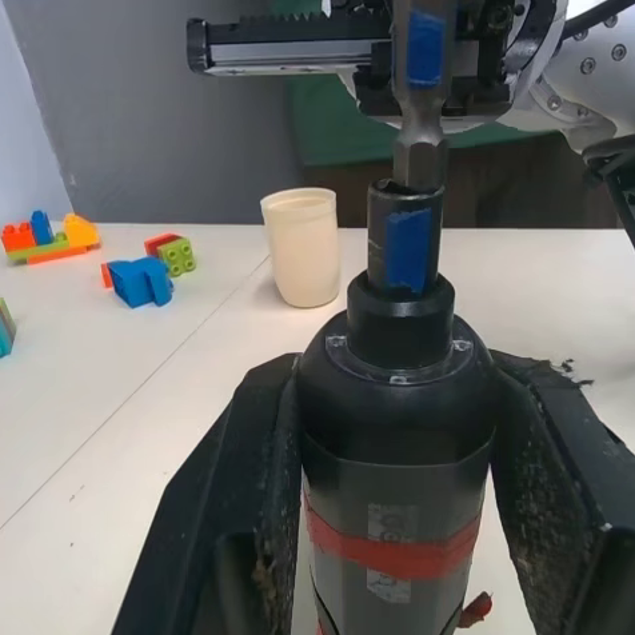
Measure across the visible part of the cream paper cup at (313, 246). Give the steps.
True span: about 6.4 cm
Edges: (270, 251), (339, 244)
Apparent span = sqrt((339 - 270)^2 + (251 - 244)^2) = 69 px
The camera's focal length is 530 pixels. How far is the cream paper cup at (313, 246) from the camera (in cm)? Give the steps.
Distance = focal length * true span / apparent span = 530 * 6.4 / 69 = 49.2 cm
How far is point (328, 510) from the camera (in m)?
0.086
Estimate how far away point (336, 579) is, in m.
0.093
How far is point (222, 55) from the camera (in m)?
0.119
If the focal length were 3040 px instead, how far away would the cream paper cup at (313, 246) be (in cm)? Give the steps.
Distance = focal length * true span / apparent span = 3040 * 6.4 / 69 = 282.0 cm
